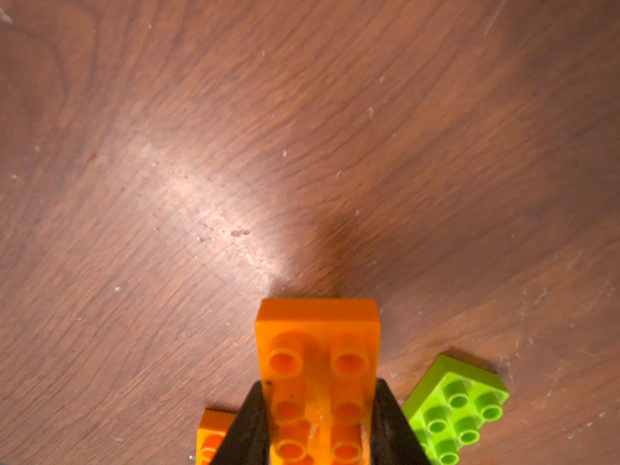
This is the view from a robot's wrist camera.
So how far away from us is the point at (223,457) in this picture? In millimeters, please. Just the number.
67

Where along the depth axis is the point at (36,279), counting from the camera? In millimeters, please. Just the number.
123

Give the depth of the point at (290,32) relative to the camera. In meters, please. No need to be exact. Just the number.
0.08

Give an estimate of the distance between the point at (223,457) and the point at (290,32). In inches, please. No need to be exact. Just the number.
4

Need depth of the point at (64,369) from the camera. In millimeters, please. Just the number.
142

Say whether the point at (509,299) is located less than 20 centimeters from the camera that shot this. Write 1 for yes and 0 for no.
1

